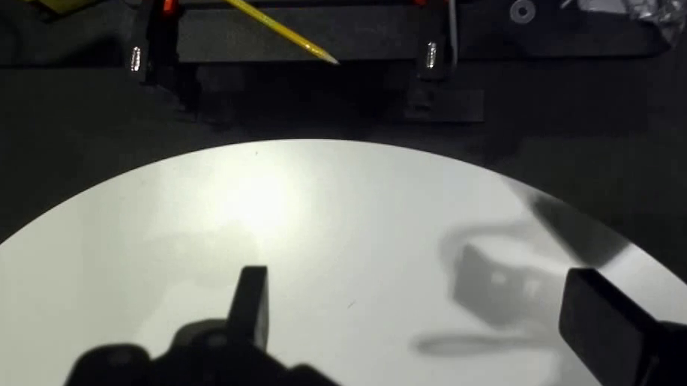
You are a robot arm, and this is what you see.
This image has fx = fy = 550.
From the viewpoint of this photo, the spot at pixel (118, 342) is 53.0 centimetres away.
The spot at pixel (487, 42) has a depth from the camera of 47.8 centimetres.
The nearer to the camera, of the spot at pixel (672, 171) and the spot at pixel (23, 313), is the spot at pixel (23, 313).
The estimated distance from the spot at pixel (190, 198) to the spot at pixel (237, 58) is 14.0 centimetres.
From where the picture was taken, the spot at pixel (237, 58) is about 48.8 centimetres away.
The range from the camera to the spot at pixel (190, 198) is 52.4 centimetres.
